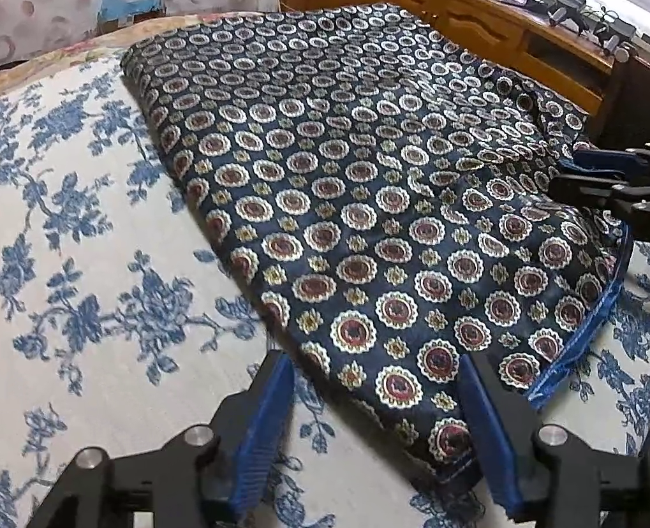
Is there a wooden dresser in view? Answer yes or no.
Yes.

Report the depth value at the navy medallion-print garment at pixel (380, 191). [metres]
(Use "None" if it's out of view.)
0.186 metres.

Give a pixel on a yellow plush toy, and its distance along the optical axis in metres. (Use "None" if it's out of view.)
None

